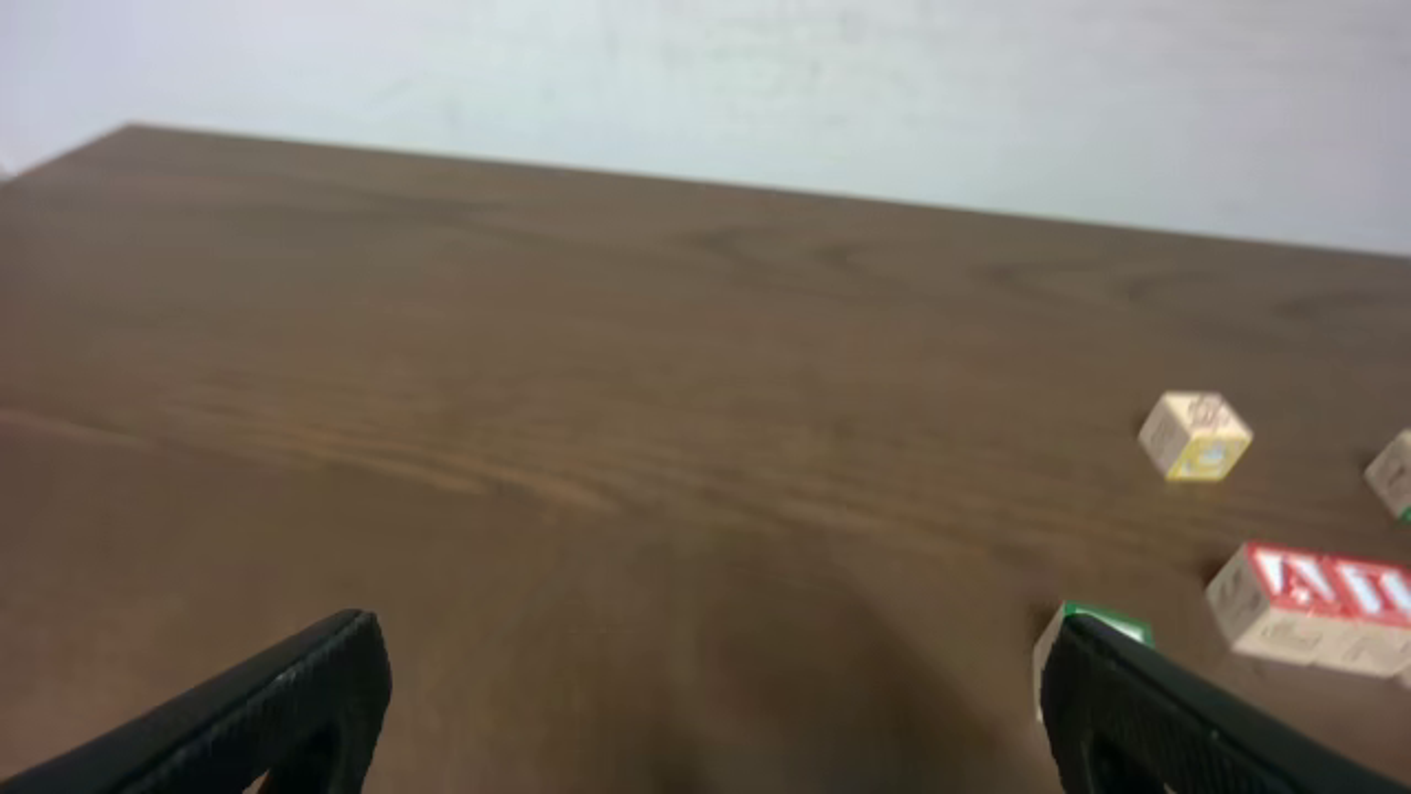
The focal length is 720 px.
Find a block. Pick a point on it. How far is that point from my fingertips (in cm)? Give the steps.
Where the fingertips would meet: at (703, 651), depth ≈ 9.5 cm
Block: at (1193, 437), depth ≈ 32.8 cm
Forward = object depth - fingertip depth = 32.8 - 9.5 = 23.3 cm
Right of the fingertips ≈ 22.4 cm
Down from the fingertips ≈ -1.5 cm
Distance = √(forward² + right² + down²) = √(23.3² + 22.4² + (-1.5)²) = 32.4 cm
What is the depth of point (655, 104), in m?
0.583
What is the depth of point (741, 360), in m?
0.402
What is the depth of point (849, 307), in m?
0.450
